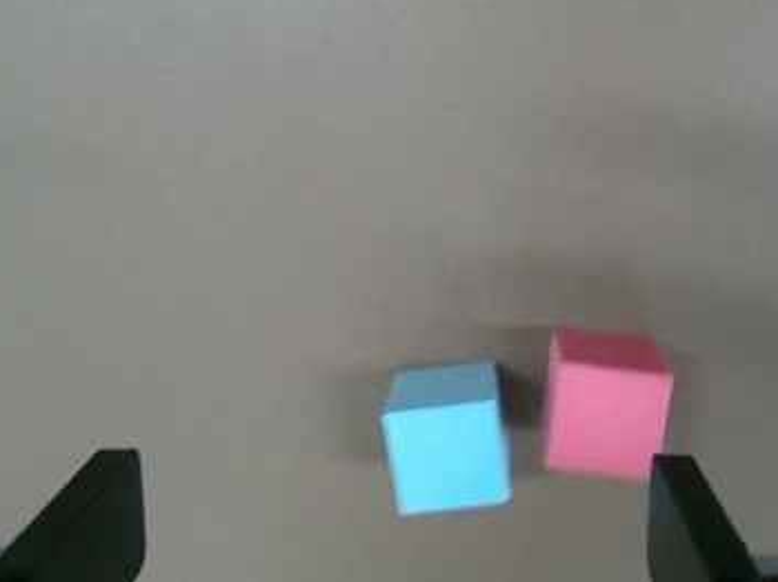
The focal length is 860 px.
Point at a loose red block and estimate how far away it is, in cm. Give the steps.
Pixel: (607, 403)
Endpoints: (599, 477), (615, 333)
Span in the image = sqrt((615 - 599)^2 + (477 - 333)^2) = 145 px
Real span: about 8.1 cm
Depth = focal length * real span / span in the image = 860 * 8.1 / 145 = 48.0 cm
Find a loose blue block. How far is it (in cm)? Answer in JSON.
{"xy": [447, 436], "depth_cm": 46.0}
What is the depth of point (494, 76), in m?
0.490
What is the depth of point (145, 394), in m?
0.531
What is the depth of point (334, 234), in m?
0.509
